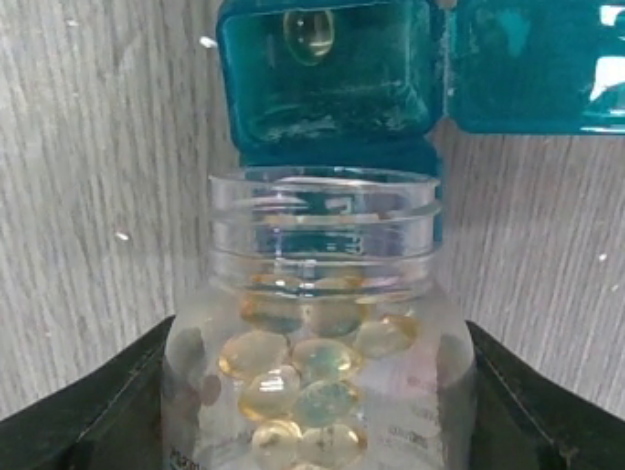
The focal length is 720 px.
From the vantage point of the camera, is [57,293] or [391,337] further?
[57,293]

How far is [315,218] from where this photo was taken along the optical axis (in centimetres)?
10.1

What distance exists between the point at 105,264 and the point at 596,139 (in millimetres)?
118

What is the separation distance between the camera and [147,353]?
4.67 inches

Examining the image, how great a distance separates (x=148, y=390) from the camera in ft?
0.36

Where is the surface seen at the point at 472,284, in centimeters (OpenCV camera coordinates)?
(4.1, 1.3, 18.4)

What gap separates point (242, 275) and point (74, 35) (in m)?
0.07

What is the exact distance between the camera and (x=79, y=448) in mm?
81

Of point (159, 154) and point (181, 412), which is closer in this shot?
point (181, 412)

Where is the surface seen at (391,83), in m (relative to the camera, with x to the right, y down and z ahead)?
(0.014, -0.027, 0.129)

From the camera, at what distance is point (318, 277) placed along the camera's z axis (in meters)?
0.10

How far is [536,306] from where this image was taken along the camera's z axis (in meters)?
0.19

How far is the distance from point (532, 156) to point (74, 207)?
10.5 cm

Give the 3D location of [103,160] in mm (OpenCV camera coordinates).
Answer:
(-45, -16, 155)

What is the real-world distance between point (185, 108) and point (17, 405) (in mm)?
95

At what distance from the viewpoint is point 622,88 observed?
0.407ft

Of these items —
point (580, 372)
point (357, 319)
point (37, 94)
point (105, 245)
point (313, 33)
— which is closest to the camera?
point (357, 319)

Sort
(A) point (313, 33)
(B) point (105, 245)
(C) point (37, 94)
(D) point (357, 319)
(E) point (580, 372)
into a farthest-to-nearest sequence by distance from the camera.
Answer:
1. (E) point (580, 372)
2. (B) point (105, 245)
3. (C) point (37, 94)
4. (A) point (313, 33)
5. (D) point (357, 319)

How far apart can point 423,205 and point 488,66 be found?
0.116 feet

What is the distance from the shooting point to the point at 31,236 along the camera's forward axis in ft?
0.53

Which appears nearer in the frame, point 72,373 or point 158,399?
point 158,399

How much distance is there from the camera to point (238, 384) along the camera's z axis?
0.318 feet

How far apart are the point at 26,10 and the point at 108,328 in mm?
78
